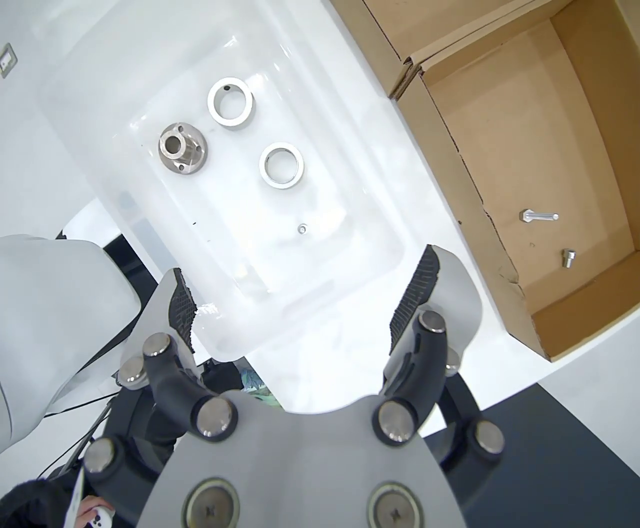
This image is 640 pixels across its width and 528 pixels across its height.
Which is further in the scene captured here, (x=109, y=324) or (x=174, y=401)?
(x=109, y=324)

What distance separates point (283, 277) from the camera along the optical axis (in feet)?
0.991

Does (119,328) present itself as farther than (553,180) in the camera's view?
Yes

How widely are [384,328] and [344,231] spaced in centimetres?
13.7

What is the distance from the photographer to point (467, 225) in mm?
252

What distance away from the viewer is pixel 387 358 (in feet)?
1.032

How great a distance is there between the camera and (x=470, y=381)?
31.2 centimetres

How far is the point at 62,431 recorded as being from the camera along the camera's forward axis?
116.3 centimetres

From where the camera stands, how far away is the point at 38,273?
25.6 centimetres

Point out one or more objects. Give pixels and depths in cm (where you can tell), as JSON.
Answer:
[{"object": "short stud", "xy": [569, 257]}, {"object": "flanged hub", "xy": [183, 148], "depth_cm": 25.3}, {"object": "clear tray", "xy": [326, 280]}, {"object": "ring", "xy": [230, 101]}, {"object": "pin", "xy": [540, 216], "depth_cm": 25.4}]

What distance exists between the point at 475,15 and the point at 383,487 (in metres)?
0.392

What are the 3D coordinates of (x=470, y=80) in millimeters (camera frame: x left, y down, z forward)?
(-178, -191, 239)

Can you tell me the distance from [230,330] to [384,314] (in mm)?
203

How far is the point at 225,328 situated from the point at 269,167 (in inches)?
8.46

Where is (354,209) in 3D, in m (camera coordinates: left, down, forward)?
(-0.054, -0.056, 0.279)

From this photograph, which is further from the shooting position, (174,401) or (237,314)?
(237,314)

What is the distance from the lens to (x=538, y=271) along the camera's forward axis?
27.2 cm

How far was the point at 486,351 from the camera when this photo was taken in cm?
30.1
